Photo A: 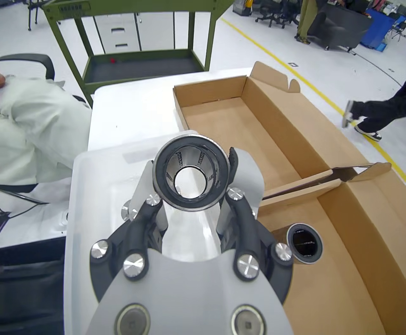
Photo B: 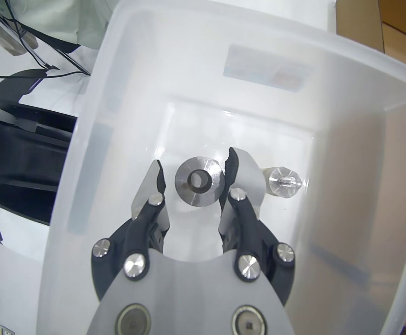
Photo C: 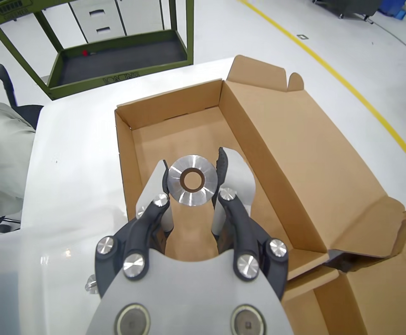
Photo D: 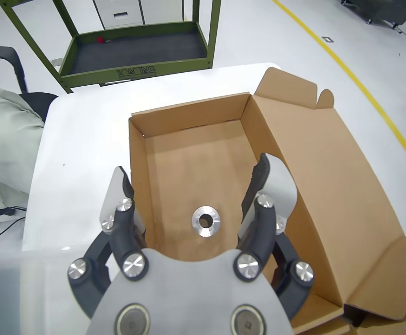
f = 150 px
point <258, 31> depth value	150 centimeters
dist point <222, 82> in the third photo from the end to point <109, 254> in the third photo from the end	13 centimeters
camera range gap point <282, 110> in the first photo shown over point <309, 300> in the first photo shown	14 centimeters
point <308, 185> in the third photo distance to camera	20 centimeters
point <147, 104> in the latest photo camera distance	34 centimeters
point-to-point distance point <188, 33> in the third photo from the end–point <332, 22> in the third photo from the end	23 centimeters
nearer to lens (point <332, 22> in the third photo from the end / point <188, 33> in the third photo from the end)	point <188, 33> in the third photo from the end
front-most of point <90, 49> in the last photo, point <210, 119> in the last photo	point <210, 119> in the last photo
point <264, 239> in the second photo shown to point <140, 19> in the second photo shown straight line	13 centimeters
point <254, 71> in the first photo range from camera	41 centimeters
